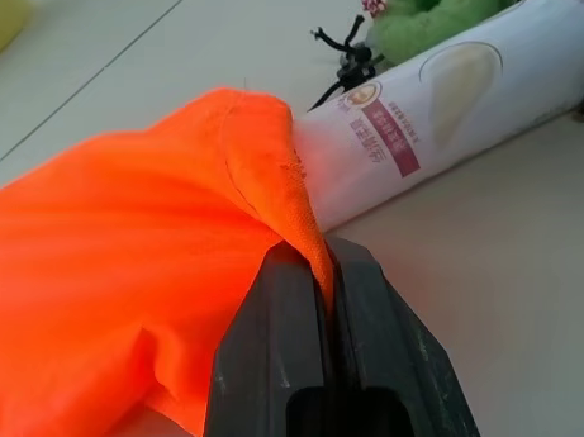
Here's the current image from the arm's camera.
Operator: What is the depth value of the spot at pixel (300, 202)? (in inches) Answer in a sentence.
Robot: The estimated depth of the spot at pixel (300, 202) from the camera is 3.6 inches.
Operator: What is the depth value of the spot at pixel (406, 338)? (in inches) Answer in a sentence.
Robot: The estimated depth of the spot at pixel (406, 338) from the camera is 2.7 inches.
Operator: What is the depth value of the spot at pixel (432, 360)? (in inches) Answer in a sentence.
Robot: The estimated depth of the spot at pixel (432, 360) from the camera is 2.6 inches.
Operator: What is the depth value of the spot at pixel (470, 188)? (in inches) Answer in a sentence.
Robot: The estimated depth of the spot at pixel (470, 188) from the camera is 6.4 inches.
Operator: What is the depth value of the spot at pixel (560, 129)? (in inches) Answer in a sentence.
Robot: The estimated depth of the spot at pixel (560, 129) from the camera is 6.5 inches.
